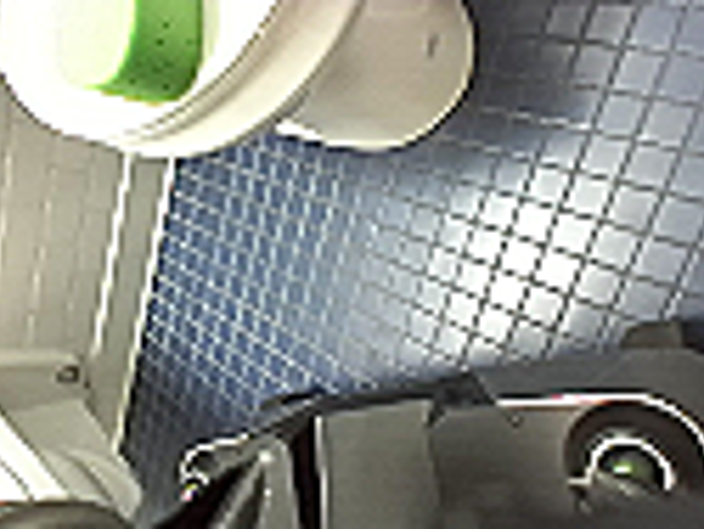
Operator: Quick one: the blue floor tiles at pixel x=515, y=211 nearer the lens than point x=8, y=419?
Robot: yes
